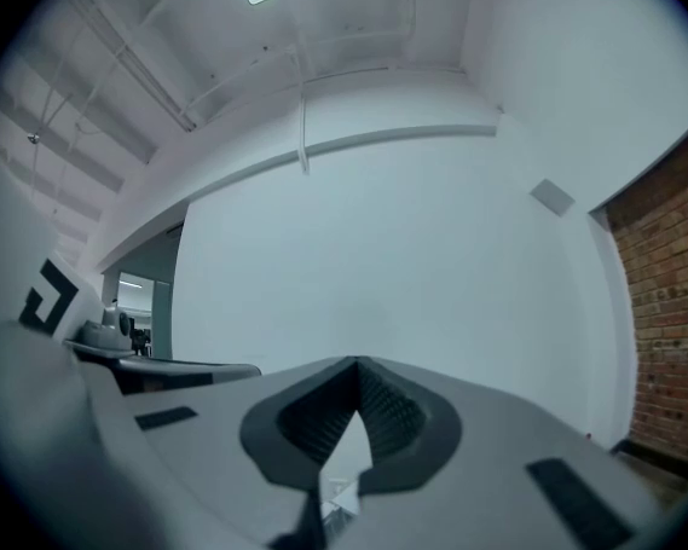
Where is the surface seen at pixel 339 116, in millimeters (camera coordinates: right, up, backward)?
(-52, 1066, -993)

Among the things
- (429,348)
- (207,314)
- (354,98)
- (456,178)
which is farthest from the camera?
(354,98)

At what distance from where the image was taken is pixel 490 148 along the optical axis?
2.561ft

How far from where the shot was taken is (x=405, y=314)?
0.695 metres

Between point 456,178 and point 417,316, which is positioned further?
point 456,178

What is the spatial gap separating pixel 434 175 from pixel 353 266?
646 millimetres

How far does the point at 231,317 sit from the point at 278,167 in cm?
93.2

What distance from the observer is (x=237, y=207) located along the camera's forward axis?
1.030m

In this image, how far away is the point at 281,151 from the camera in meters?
0.997

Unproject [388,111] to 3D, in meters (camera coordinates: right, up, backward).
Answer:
(0.275, 1.069, -0.921)

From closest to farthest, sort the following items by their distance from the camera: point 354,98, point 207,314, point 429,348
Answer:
point 429,348 → point 207,314 → point 354,98

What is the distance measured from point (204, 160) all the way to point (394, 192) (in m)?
1.644

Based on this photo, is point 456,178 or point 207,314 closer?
point 456,178

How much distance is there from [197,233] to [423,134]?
1614 mm

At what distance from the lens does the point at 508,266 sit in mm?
633

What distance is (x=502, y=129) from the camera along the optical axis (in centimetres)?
71.9

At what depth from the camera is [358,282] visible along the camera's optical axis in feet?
2.516

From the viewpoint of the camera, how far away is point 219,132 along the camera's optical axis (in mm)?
1328

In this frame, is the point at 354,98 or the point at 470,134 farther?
the point at 354,98

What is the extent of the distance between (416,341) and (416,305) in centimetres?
14.4

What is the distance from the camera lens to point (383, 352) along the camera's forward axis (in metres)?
0.680

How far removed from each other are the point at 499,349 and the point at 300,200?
3.891 feet

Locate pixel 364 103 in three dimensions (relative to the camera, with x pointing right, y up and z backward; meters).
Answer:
(0.123, 1.212, -0.986)
